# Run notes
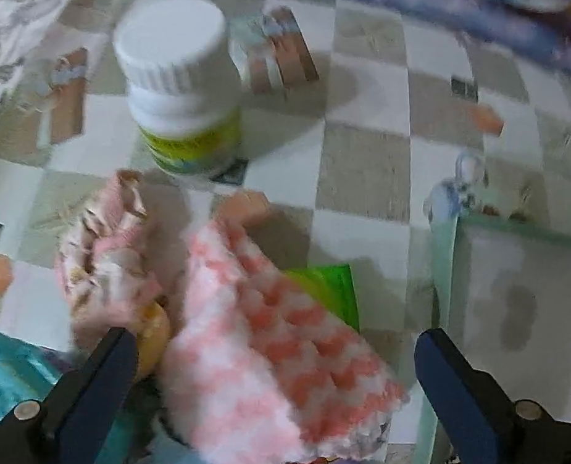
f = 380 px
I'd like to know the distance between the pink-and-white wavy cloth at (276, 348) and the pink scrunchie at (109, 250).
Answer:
It's about 9.8 cm.
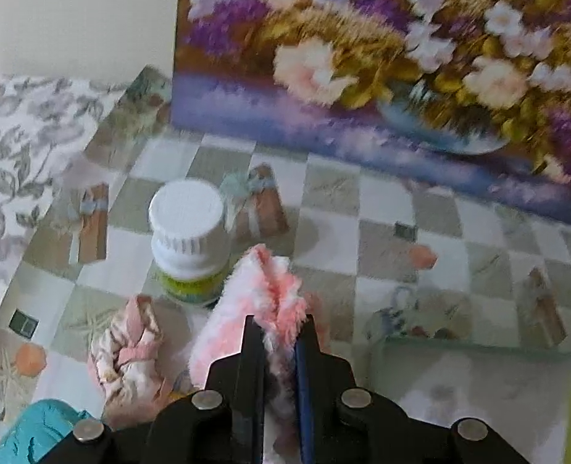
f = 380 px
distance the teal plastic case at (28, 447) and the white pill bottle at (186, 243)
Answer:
They're about 15.7 cm apart.
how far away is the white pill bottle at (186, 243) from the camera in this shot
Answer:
I'd estimate 22.7 cm.
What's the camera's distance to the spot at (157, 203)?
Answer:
It's about 23.4 cm away.
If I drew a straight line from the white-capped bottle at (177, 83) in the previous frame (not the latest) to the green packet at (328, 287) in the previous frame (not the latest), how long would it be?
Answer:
Estimated: 11.8 cm.
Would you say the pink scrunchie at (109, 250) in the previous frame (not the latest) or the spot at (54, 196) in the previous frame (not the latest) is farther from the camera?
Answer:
The spot at (54, 196) in the previous frame (not the latest) lies farther out.
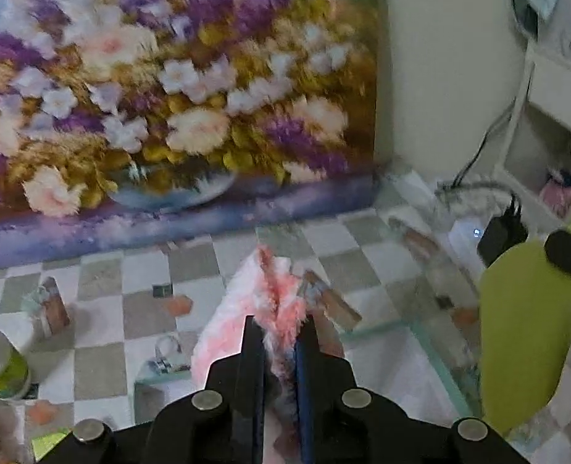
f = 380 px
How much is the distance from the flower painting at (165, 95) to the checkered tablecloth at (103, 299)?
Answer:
The distance is about 25.1 cm.
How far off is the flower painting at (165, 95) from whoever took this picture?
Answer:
The camera is 40.3 cm from the flower painting at (165, 95).
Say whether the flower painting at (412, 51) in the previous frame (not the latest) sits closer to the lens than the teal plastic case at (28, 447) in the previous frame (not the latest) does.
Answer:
No.
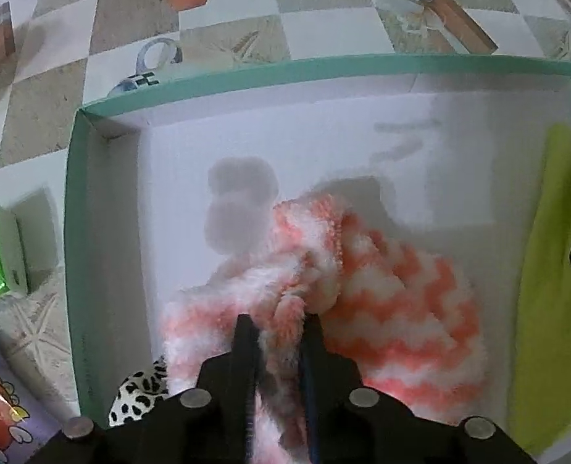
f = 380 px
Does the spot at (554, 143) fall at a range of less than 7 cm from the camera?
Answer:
No.
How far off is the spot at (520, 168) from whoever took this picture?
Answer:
17.2 cm.
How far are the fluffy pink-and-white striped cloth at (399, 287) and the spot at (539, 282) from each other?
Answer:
roughly 7.6 cm
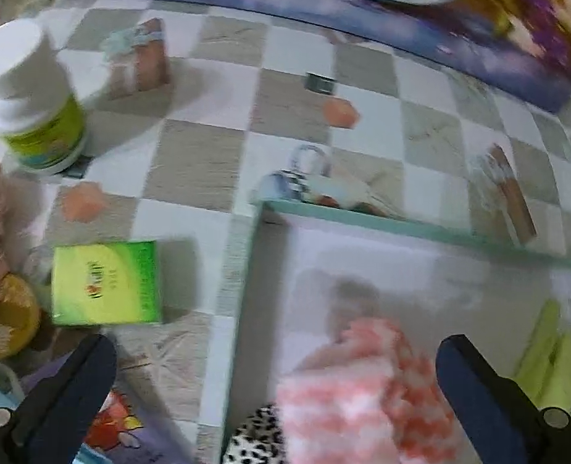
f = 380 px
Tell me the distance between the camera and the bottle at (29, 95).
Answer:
It's 15.9 cm away.
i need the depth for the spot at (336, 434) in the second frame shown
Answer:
I'd say 7.3 cm.
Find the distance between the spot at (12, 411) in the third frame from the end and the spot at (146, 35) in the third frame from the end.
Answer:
Close to 43.6 cm.
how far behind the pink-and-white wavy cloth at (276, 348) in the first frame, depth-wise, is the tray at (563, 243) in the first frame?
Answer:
The gap is 6.0 cm.
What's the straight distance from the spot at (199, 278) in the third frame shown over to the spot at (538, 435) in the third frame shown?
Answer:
About 43.2 cm apart.
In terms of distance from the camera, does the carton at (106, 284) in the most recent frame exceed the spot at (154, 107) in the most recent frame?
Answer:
No.
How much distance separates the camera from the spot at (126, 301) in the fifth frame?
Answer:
The spot at (126, 301) in the fifth frame sits about 18.7 cm away.
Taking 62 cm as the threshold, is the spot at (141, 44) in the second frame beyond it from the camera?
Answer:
No.
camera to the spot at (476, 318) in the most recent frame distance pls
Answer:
The spot at (476, 318) in the most recent frame sits about 24.2 cm away.
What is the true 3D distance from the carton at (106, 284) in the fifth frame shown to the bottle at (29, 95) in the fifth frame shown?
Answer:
Around 11.3 cm, point to point.
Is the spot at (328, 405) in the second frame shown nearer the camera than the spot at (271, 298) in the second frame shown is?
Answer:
Yes.
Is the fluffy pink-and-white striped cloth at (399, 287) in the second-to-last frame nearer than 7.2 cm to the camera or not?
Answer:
No.
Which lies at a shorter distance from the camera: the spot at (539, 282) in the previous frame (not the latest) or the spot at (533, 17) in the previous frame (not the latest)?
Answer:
The spot at (539, 282) in the previous frame (not the latest) sits closer.
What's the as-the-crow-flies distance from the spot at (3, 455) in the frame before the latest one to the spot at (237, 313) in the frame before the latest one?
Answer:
Close to 14.0 cm.
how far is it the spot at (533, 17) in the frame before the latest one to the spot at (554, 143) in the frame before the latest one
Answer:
Roughly 12.7 cm.
